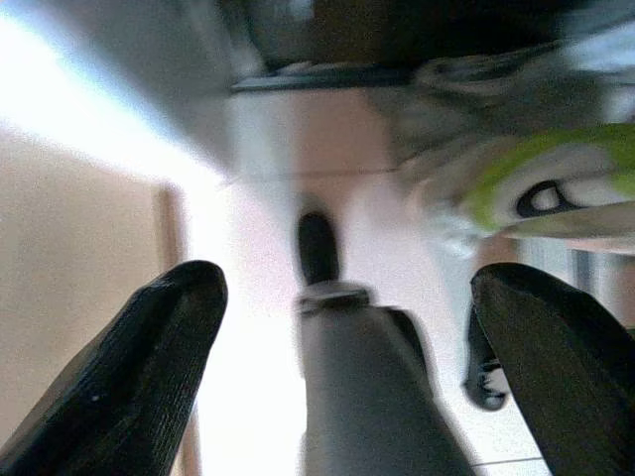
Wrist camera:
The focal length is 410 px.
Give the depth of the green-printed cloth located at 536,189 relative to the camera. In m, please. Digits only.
0.32
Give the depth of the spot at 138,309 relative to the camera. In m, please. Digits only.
0.07
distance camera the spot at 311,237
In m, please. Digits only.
0.61
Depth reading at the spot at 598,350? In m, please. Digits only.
0.06
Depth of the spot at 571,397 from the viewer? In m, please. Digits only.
0.07
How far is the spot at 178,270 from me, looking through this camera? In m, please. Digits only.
0.09
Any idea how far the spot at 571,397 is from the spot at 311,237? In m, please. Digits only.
0.54
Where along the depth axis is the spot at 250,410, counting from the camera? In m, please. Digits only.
0.64
